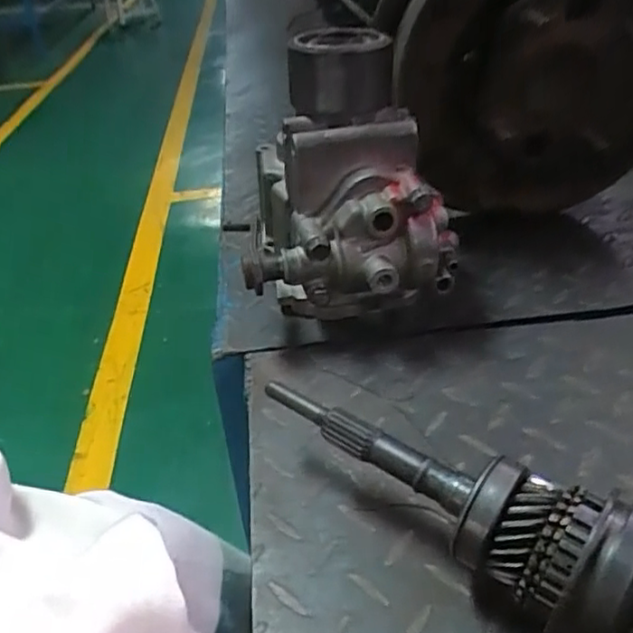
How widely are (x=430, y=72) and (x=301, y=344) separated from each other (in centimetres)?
22.4

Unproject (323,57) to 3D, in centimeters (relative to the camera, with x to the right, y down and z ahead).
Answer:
(0.4, -17.2, 42.2)

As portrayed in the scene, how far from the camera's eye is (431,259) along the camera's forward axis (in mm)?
417

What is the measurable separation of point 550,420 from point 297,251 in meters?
0.189

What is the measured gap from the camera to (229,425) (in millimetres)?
479

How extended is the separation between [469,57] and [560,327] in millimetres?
227

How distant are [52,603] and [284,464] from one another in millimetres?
187

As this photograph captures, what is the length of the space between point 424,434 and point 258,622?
0.475ft

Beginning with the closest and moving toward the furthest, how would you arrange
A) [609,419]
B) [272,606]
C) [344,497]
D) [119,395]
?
[272,606] → [344,497] → [609,419] → [119,395]

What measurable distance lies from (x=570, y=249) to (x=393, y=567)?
13.22 inches

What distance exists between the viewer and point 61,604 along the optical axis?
0.189 meters

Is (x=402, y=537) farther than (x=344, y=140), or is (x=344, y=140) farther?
(x=344, y=140)

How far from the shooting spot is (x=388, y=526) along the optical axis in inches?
12.94

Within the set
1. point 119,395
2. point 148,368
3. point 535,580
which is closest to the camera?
point 535,580

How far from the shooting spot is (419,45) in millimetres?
453

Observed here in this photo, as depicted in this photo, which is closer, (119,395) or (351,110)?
(351,110)

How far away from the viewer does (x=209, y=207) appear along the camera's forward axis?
7.523 feet

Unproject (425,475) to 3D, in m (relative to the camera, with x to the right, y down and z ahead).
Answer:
(0.051, 0.075, 0.300)

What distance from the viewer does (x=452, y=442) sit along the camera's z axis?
0.373 metres

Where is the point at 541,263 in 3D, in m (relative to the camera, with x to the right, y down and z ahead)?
(0.182, -0.043, 0.515)

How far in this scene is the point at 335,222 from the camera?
0.424 m

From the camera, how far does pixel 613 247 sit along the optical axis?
1.801ft

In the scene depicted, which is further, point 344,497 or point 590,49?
point 590,49
